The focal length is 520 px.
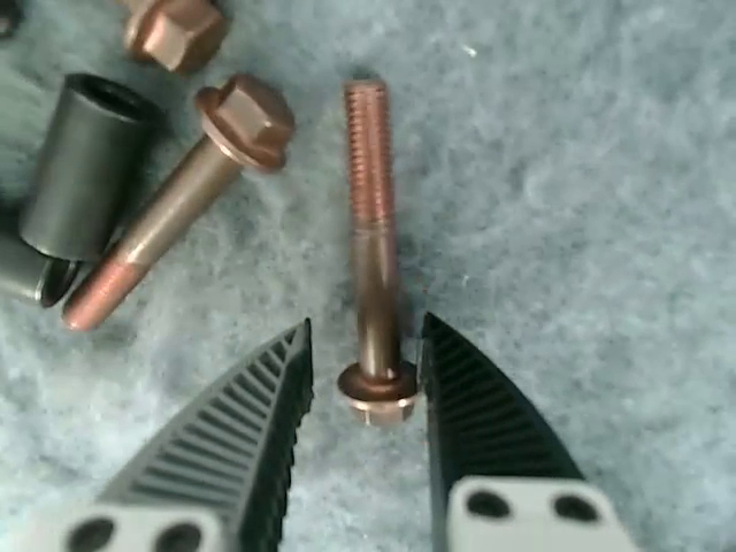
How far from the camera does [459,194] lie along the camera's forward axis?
12.1 cm

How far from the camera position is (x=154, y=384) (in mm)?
145

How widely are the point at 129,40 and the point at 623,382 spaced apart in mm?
146

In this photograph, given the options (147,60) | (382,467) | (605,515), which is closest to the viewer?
(605,515)

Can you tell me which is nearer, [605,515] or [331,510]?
[605,515]

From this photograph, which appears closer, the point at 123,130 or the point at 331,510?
the point at 123,130

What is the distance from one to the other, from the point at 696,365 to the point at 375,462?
0.303ft

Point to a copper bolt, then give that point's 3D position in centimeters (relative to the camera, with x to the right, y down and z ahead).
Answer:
(374,265), at (0.2, -0.4, 12.4)

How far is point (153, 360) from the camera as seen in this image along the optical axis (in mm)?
142

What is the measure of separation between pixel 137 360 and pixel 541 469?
0.109 metres

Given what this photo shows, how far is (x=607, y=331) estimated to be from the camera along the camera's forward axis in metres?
0.137

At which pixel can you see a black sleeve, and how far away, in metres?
[84, 167], 0.114 metres

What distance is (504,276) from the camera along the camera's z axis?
13.0 centimetres

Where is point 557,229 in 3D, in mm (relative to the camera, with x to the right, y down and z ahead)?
(47, -12, 126)

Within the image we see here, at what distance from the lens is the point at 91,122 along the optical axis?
10.9cm

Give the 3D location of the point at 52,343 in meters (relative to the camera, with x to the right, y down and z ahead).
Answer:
(-0.085, 0.017, 0.142)

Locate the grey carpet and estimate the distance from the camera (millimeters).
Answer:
(598, 173), 121 millimeters

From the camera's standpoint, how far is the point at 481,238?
0.413 feet

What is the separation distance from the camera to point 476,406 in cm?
9.8

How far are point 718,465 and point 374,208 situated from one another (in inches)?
5.03
